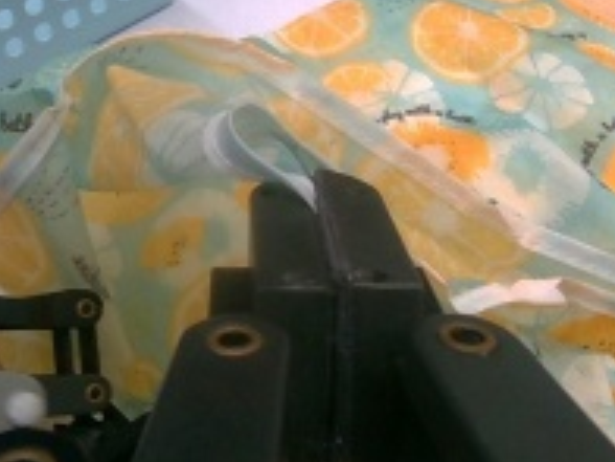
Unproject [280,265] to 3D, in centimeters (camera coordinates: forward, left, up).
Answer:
(8.5, 0.3, -0.4)

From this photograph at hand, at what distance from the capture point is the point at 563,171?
0.907 feet

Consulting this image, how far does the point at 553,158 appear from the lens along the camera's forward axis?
28.0 cm

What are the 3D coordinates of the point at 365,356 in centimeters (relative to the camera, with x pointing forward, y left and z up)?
(8.1, -0.7, -1.4)

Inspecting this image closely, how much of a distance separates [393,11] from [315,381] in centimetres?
27.7

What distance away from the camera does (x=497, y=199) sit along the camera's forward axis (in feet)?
0.89

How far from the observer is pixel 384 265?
8.5 cm

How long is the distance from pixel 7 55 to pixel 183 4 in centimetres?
9.7

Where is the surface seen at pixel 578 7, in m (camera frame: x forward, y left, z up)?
(0.363, -0.141, 0.117)

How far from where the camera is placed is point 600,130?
28.7cm

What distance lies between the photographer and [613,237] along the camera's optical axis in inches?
10.21

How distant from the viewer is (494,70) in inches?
12.10

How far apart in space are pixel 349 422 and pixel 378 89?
0.776ft

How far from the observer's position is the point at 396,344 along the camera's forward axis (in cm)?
8.0

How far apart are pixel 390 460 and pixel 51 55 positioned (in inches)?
11.12

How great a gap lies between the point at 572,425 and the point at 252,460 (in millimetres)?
28

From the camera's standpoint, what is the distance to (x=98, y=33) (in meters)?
0.32
